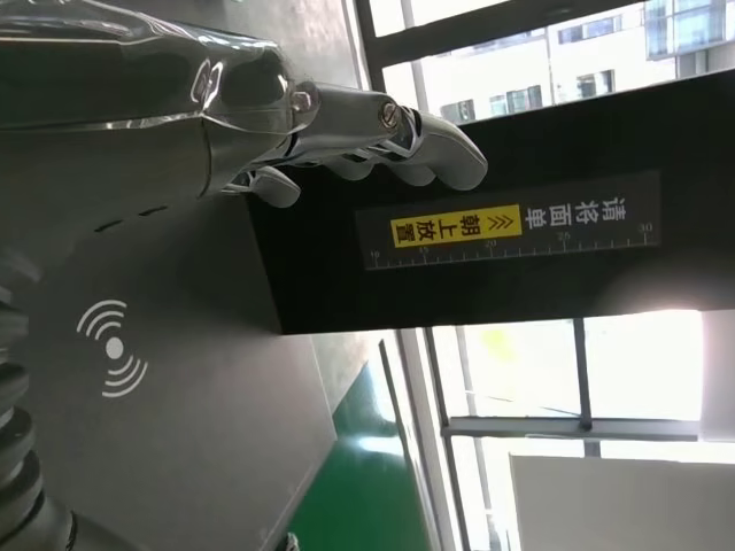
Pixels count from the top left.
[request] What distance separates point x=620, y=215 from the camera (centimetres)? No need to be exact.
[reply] About 35 centimetres from the camera.
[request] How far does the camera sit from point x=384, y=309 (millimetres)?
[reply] Depth: 431 millimetres.
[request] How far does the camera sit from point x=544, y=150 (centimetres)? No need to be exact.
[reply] 35 centimetres from the camera.
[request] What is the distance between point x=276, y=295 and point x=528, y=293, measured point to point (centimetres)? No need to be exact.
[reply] About 23 centimetres.
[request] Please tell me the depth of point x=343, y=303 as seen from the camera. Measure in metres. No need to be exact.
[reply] 0.44 metres from the camera.
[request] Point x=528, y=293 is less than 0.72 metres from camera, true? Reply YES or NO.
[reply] YES
